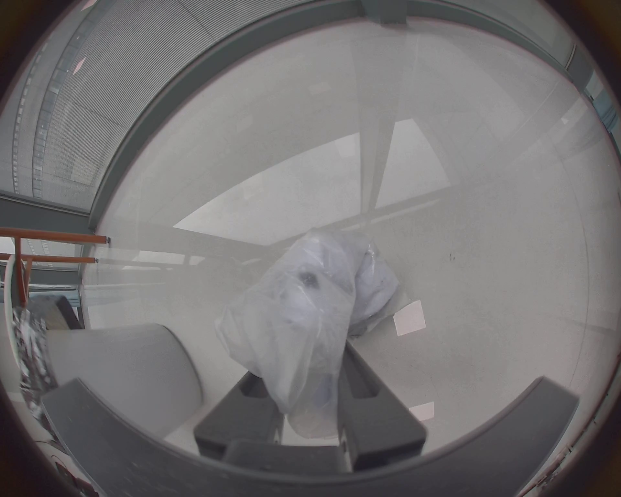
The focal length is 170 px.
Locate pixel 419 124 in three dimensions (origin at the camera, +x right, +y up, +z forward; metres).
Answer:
(0.119, 0.134, 0.135)

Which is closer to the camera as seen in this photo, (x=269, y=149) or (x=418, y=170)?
(x=418, y=170)

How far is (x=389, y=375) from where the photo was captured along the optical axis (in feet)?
0.41

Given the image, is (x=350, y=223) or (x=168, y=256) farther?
(x=168, y=256)

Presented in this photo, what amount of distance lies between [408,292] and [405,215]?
6.6 centimetres

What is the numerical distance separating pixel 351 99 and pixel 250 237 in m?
0.21

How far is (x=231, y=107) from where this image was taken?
0.22 meters

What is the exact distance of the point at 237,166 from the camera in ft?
0.65

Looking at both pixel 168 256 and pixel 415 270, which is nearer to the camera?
pixel 415 270

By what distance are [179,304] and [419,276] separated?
31.4 centimetres

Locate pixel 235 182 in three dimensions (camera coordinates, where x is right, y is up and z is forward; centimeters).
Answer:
(-9.5, 8.4, 19.6)

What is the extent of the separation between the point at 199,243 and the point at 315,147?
192mm

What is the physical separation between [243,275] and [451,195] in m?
0.23

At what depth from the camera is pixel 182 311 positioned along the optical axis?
21.0 cm

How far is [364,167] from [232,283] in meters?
0.19

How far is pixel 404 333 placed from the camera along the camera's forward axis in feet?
0.41

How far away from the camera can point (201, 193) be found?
21.3 cm

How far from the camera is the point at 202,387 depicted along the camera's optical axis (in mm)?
187

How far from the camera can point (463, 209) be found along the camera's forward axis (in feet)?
0.39

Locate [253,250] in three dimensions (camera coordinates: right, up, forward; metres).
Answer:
(-0.061, -0.002, 0.177)

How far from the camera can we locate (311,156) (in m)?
0.17
